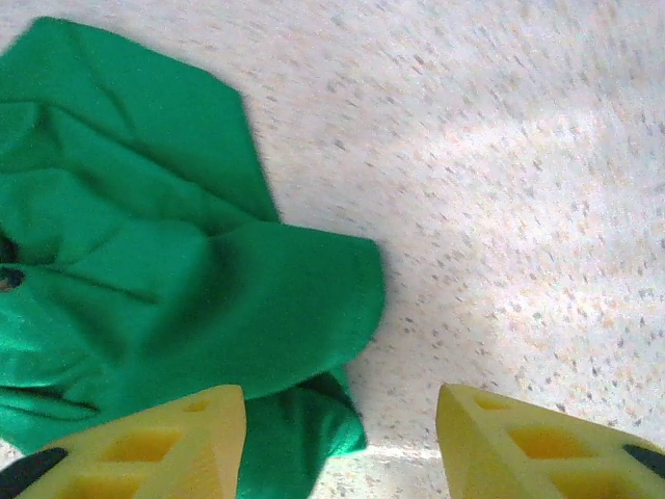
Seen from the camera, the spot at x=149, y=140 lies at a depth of 250 millimeters.
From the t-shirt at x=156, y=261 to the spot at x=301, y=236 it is 85 millimeters.
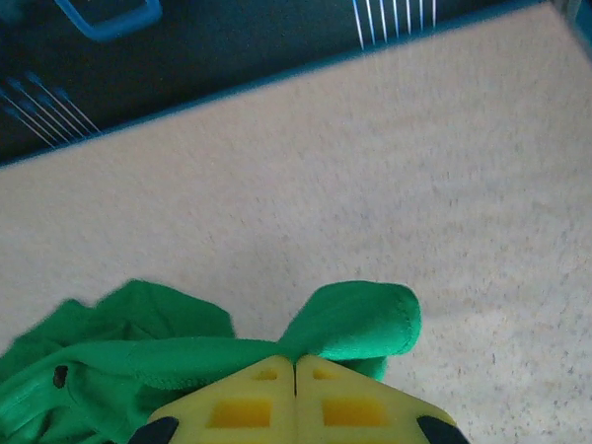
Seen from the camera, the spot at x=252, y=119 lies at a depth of 598 millimeters.
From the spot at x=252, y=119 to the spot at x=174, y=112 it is 166 millimeters.
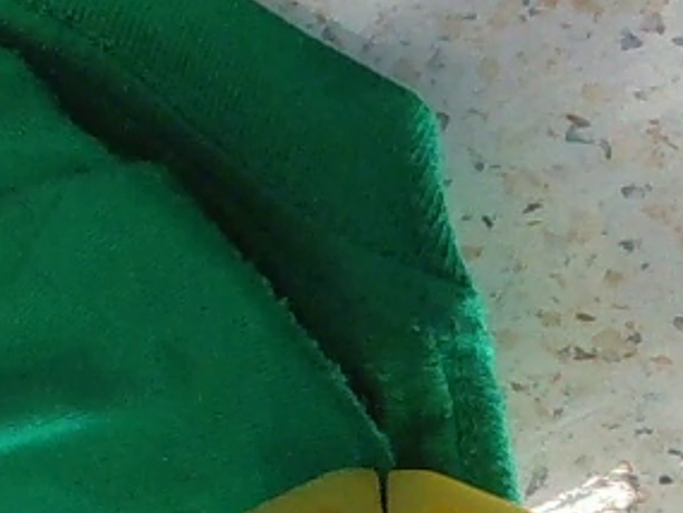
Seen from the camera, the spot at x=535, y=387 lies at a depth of 124 millimeters.
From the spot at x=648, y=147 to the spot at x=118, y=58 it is 66 millimeters.
